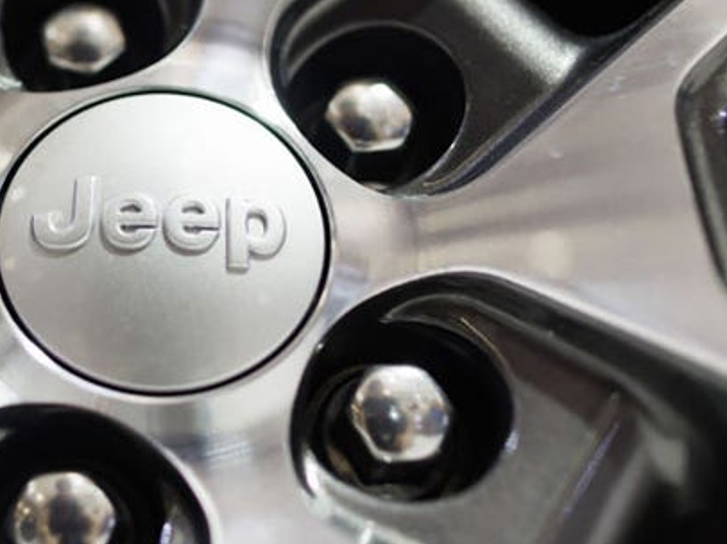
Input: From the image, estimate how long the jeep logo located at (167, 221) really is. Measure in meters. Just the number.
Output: 0.049
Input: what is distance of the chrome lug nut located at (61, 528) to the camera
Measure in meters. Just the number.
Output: 0.386
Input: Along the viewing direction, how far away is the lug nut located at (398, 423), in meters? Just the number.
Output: 0.396
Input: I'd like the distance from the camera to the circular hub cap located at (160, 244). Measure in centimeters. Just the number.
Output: 40.1
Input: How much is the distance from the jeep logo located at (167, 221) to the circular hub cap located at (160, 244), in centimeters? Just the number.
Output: 0.5
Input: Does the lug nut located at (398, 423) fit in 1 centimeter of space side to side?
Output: no
